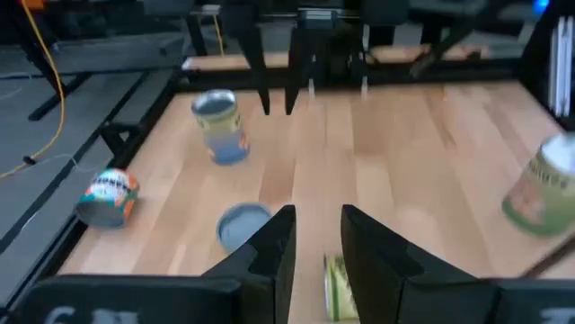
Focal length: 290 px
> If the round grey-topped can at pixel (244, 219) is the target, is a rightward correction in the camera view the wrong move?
yes
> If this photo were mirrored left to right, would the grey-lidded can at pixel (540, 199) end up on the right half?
no
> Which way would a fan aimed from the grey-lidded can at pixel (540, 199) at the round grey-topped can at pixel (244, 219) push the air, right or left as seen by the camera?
left
